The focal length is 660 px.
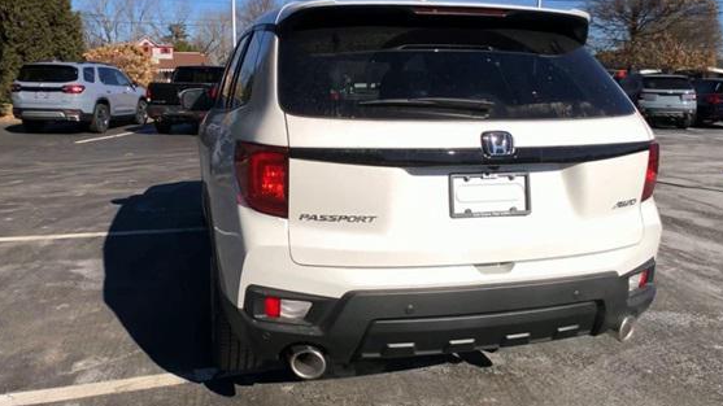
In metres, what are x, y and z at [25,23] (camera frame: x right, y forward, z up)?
(-9.50, 18.28, 5.06)

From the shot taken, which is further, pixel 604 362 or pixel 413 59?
pixel 604 362

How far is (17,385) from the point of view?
128 inches

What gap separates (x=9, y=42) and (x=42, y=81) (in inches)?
144

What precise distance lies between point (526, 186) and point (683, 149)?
44.4 ft

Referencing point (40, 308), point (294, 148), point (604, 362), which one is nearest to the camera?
point (294, 148)

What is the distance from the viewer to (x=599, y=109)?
2875 millimetres

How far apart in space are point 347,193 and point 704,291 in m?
3.46

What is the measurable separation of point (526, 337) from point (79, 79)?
1557cm

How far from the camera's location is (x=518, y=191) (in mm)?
2649

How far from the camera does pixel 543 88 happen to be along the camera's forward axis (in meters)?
2.84

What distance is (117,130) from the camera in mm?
17979

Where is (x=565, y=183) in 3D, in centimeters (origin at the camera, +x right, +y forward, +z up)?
(84, 272, 8)

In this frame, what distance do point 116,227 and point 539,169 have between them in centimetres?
482

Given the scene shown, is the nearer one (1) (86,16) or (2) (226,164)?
(2) (226,164)

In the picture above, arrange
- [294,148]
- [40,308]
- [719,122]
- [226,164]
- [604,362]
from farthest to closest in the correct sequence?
1. [719,122]
2. [40,308]
3. [604,362]
4. [226,164]
5. [294,148]

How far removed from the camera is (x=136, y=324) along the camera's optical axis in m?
4.00

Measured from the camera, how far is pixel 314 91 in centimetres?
259

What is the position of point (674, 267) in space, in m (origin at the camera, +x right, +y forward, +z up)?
(2.50, 5.34, -0.52)

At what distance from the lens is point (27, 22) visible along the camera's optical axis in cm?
1839

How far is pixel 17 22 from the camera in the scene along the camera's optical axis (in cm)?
1780

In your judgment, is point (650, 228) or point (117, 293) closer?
point (650, 228)

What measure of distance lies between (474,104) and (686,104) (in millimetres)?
20213
